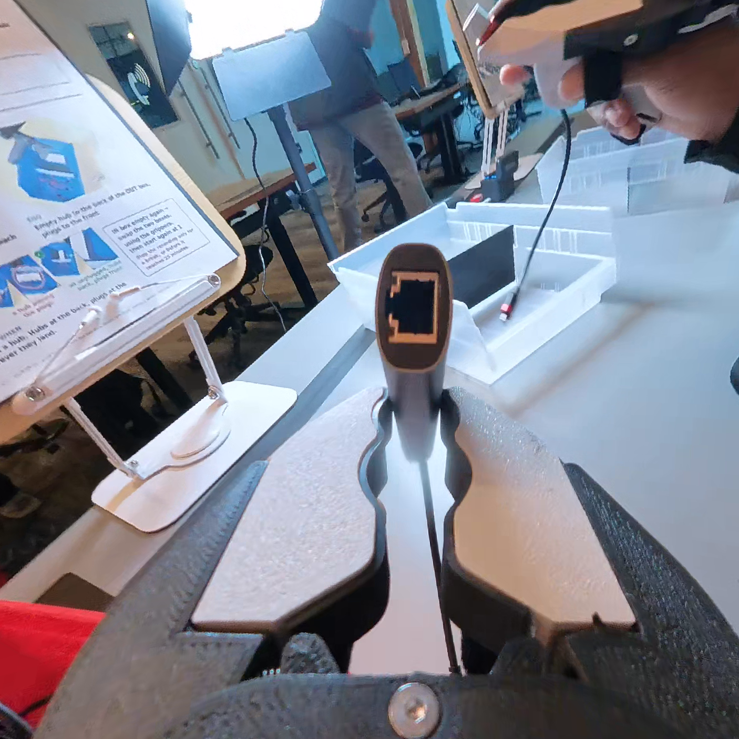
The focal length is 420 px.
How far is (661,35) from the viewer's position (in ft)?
0.800

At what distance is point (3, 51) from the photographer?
44.8 centimetres

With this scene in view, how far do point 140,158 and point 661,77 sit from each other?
466 millimetres

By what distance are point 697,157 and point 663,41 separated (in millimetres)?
103

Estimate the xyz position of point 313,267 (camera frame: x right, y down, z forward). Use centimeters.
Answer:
(-40.8, -75.1, 350.0)

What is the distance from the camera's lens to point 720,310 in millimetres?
402

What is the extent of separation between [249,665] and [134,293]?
0.440 m

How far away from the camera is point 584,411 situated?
357mm

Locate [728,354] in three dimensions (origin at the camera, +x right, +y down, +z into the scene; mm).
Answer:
(324, -12, 351)

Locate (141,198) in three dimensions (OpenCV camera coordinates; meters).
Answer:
(-0.222, -0.163, 0.476)

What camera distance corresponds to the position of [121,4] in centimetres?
460.6

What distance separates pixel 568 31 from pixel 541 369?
0.866ft

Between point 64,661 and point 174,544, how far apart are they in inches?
12.59

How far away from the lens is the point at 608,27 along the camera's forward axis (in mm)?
248

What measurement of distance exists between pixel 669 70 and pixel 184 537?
36.7cm

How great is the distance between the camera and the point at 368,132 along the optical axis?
2.471m

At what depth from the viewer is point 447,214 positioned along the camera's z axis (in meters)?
0.663

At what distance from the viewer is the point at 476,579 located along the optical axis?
64 millimetres
